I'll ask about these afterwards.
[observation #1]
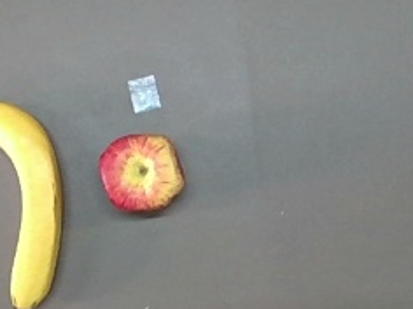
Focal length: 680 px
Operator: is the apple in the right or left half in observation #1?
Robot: left
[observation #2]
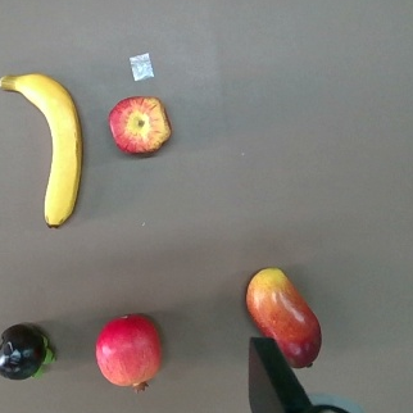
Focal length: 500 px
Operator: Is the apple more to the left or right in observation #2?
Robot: left
